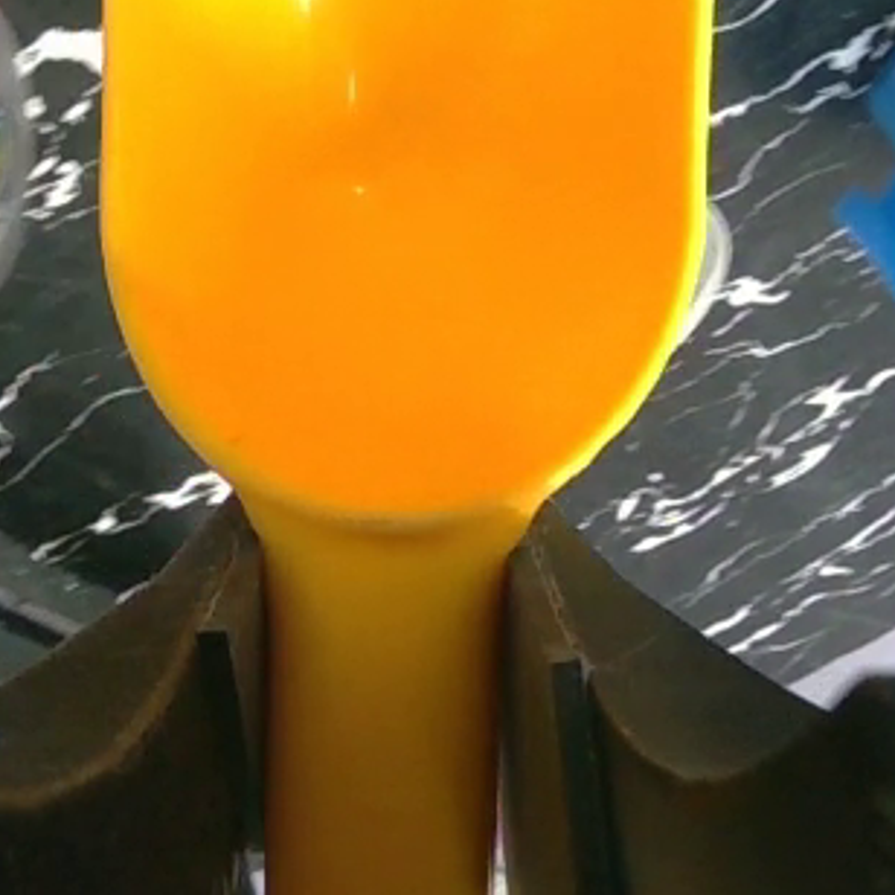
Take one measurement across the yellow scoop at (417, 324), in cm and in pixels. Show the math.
Physical span ≈ 5.3 cm
Endpoints: (124, 321), (679, 327)
Span in the image = √((679 − 124)² + (327 − 321)²) = 555 px
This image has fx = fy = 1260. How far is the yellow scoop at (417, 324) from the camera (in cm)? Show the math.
Distance from the camera = focal length × physical span ÷ span in the image = 1260 × 5.3 ÷ 555 = 12.0 cm
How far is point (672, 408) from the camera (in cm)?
39.0
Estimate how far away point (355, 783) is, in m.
0.118
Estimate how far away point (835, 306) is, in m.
0.378
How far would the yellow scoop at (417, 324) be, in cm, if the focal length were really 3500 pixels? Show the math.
Distance from the camera = focal length × physical span ÷ span in the image = 3500 × 5.3 ÷ 555 = 33.4 cm
